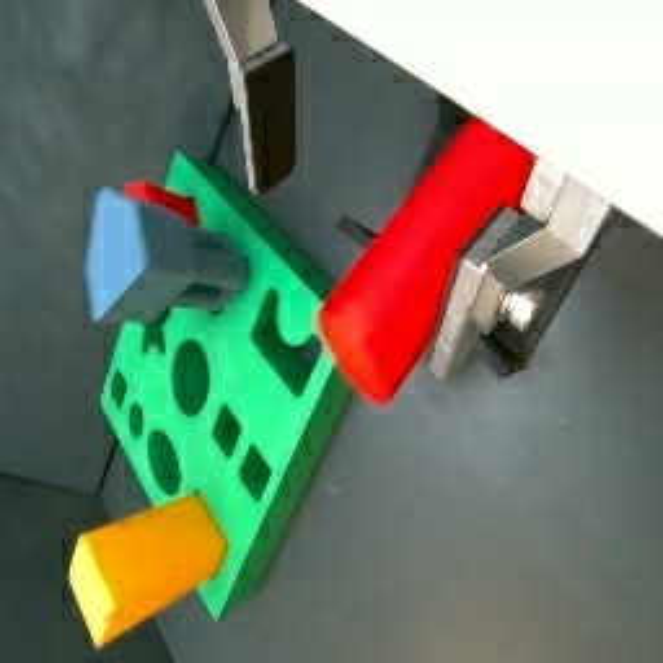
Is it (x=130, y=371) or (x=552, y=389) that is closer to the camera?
(x=552, y=389)

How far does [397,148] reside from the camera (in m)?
0.316

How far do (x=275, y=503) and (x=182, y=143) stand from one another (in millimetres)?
282

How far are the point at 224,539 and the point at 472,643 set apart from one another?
0.657 ft

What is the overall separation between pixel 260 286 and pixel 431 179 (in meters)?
0.156

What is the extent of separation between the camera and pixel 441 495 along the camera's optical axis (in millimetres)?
294

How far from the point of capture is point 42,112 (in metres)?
0.384

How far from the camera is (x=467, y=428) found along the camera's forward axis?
0.285m

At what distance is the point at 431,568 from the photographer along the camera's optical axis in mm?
298

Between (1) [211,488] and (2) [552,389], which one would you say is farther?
(1) [211,488]

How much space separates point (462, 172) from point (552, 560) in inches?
7.56

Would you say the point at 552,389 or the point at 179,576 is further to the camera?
the point at 179,576

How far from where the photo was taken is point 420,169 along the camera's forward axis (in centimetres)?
30.2

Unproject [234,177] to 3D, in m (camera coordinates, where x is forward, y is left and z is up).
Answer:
(0.410, 0.090, 0.119)

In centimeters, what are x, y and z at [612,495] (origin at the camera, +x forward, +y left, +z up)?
(23.9, -17.2, -7.2)

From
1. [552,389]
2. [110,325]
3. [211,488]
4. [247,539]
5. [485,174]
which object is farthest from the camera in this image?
[110,325]

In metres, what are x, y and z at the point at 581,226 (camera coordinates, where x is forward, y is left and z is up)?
(0.088, -0.057, 0.018)

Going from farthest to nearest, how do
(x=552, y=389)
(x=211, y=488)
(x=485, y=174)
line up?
1. (x=211, y=488)
2. (x=552, y=389)
3. (x=485, y=174)

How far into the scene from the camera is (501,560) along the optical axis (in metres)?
0.272

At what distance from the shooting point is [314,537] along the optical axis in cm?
35.4

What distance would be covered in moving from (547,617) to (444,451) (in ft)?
0.323

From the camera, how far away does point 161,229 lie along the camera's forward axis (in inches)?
10.18

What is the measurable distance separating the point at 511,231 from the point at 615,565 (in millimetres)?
221
